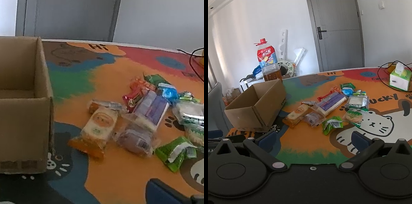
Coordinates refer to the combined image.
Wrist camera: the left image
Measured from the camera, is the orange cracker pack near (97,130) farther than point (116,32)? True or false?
False
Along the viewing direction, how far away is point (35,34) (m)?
2.086
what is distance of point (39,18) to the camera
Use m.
2.020
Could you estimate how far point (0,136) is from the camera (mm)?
233
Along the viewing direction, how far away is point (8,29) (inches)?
77.2
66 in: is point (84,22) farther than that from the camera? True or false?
True
